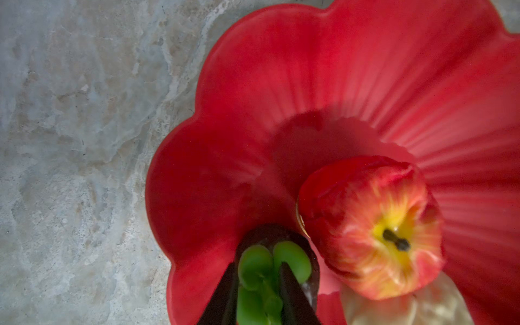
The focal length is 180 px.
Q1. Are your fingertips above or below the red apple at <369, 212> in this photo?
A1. The fingertips appear below the red apple at <369, 212> in the photo.

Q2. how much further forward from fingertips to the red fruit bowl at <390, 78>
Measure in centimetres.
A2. Looking down the gripper's axis, the fingertips are behind the red fruit bowl at <390, 78> by 6.9 cm.

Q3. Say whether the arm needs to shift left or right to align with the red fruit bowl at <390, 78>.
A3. To reach the red fruit bowl at <390, 78>, the hand has to go right.

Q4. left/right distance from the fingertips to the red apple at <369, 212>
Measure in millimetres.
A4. The sideways correction needed to align the end effector with the red apple at <369, 212> is 50 mm right.

